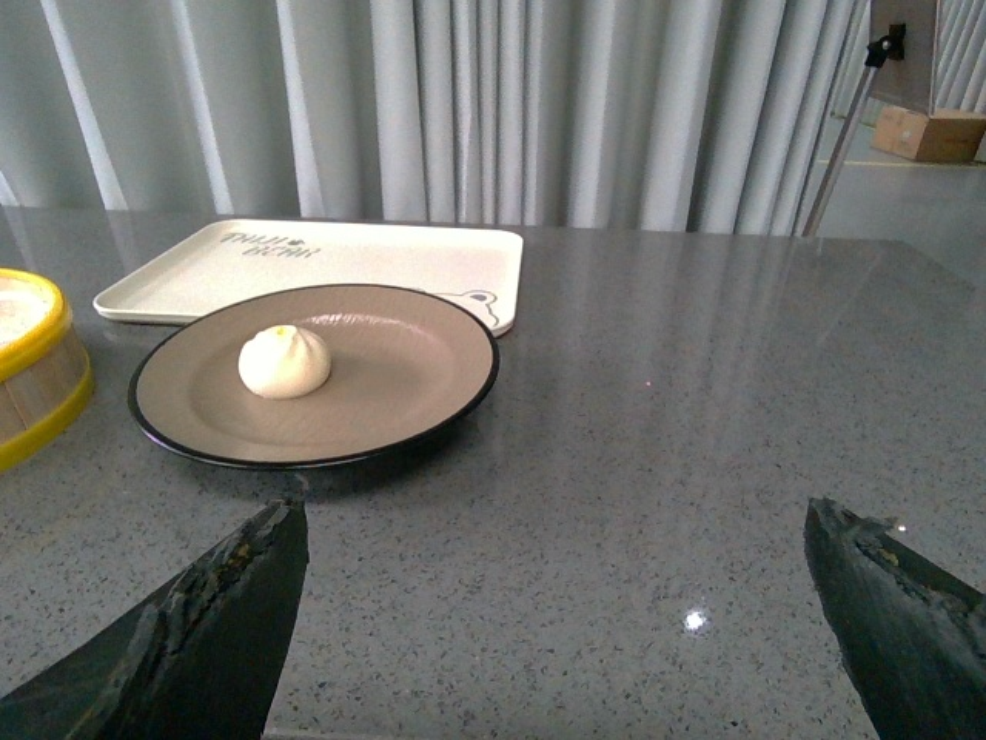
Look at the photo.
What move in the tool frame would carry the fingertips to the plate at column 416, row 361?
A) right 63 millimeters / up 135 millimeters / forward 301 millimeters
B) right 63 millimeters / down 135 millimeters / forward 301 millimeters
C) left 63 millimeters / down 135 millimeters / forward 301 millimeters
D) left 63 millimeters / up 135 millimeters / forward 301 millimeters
C) left 63 millimeters / down 135 millimeters / forward 301 millimeters
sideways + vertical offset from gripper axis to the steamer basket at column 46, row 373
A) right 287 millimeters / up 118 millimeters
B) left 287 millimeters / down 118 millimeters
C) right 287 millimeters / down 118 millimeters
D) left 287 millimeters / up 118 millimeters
B) left 287 millimeters / down 118 millimeters
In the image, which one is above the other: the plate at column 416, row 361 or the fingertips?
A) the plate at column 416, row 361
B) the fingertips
A) the plate at column 416, row 361
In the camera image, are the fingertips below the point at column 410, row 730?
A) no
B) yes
A) no
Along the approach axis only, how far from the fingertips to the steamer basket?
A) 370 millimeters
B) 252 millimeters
B) 252 millimeters
